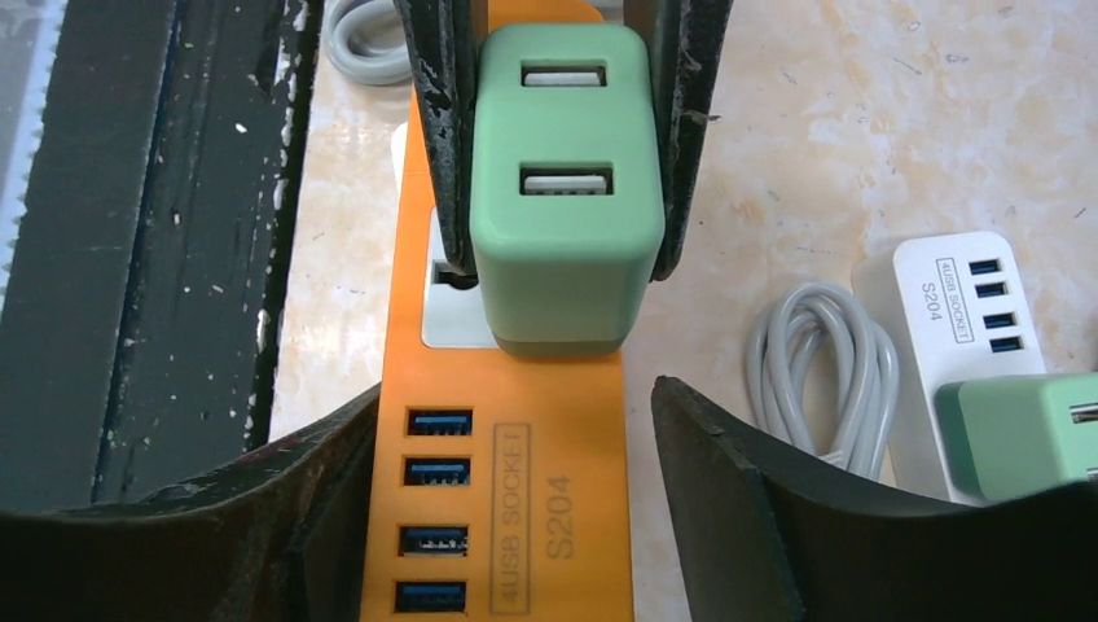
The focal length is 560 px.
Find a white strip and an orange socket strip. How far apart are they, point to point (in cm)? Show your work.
White strip: at (952, 311), depth ~ 21.5 cm
Orange socket strip: at (570, 494), depth ~ 10.2 cm
Difference across the image ~ 15.6 cm
Depth difference = 21.5 - 10.2 = 11.3 cm
Total distance = sqrt(difference across the image**2 + depth difference**2) = sqrt(15.6**2 + 11.3**2) = 19.3 cm
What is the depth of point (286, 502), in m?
0.08
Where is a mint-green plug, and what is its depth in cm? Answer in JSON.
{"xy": [565, 195], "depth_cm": 7.5}
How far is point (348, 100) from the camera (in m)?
0.27
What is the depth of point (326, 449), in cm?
9.7
